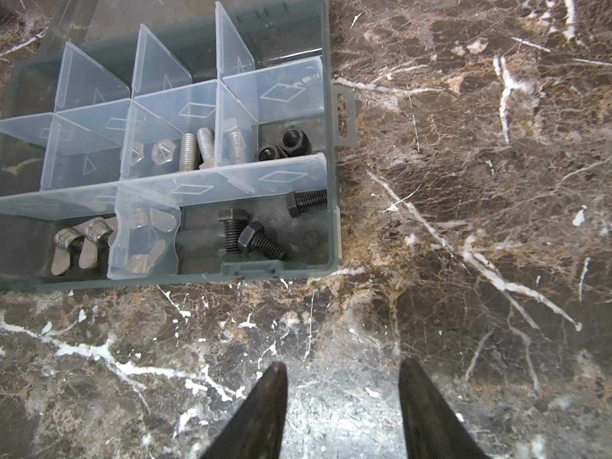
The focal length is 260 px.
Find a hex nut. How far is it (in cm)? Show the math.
Location: (253, 228)
Opposite edges: (240, 251), (258, 222)
Size in pixels = sqrt((258 - 240)^2 + (251 - 222)^2) = 34 px
Actual size ≈ 2.4 cm
Distance = focal length * actual size / size in pixels = 260 * 2.4 / 34 = 18.4 cm
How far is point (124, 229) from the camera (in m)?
0.177
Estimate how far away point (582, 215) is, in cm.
17.6
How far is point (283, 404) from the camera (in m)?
0.091
